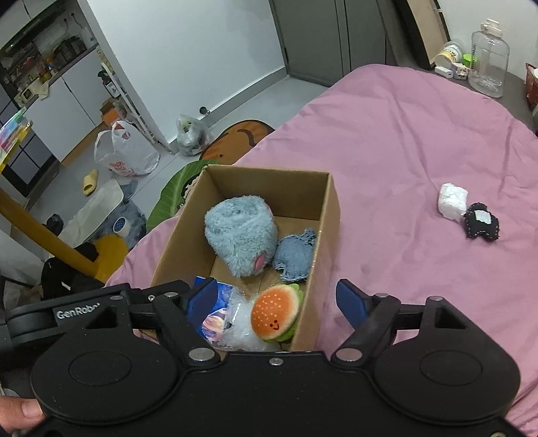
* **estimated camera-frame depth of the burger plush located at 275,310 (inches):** 8.4
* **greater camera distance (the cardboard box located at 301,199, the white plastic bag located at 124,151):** white plastic bag
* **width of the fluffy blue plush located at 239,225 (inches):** 2.9
